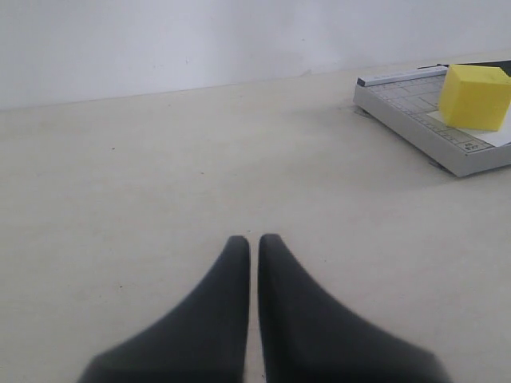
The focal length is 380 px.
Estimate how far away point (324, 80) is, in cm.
70.7
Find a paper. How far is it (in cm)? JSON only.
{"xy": [499, 139], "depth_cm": 46.1}
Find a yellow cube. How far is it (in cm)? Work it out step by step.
Location: (474, 101)
Opposite edges: (472, 129), (477, 66)
Apparent size = sqrt((477 - 472)**2 + (129 - 66)**2) = 63 px
True size ~ 8.0 cm
Distance from the camera = focal length * true size / apparent size = 380 * 8.0 / 63 = 48.3 cm
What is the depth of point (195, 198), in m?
0.422
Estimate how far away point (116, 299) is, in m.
0.315
